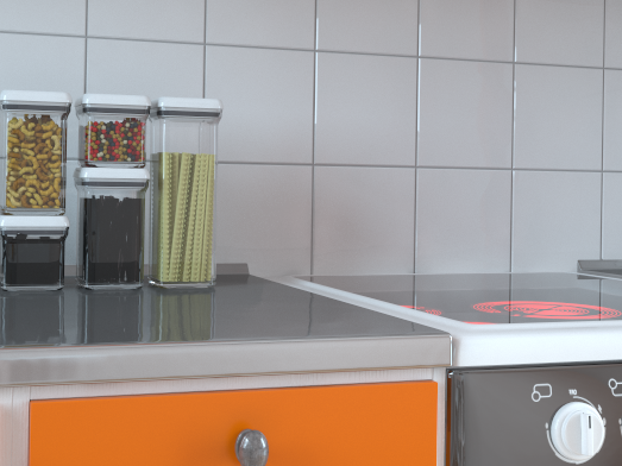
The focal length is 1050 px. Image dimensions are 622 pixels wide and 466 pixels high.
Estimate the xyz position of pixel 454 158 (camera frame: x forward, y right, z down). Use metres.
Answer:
(1.81, 0.25, -0.13)

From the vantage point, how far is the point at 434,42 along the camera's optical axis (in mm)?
1790

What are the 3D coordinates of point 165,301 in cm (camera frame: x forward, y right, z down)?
(128, -18, 8)

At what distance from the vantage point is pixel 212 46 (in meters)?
1.65

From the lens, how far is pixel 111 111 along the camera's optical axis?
138 centimetres

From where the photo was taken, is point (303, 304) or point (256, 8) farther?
point (256, 8)

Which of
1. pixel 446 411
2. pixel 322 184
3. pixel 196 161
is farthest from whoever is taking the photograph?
pixel 322 184

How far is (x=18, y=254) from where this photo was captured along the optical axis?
1355 millimetres

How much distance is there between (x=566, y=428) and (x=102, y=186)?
66 centimetres

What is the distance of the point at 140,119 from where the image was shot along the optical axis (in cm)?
140

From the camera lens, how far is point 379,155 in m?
1.76

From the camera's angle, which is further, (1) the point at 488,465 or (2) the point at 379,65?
(2) the point at 379,65

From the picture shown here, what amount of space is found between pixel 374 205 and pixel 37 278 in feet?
2.03

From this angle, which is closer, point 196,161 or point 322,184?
point 196,161

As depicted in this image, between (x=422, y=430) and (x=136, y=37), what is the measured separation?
32.7 inches

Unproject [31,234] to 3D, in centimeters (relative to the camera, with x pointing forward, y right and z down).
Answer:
(136, -36, 0)

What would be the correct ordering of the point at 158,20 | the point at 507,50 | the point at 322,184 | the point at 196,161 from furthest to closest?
1. the point at 507,50
2. the point at 322,184
3. the point at 158,20
4. the point at 196,161

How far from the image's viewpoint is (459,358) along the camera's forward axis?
1073 mm

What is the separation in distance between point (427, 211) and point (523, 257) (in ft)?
0.68

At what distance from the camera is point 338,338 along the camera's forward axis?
102 centimetres

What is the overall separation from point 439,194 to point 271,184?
0.99 feet

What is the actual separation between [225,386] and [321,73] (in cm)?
83

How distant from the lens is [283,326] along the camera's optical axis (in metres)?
1.08
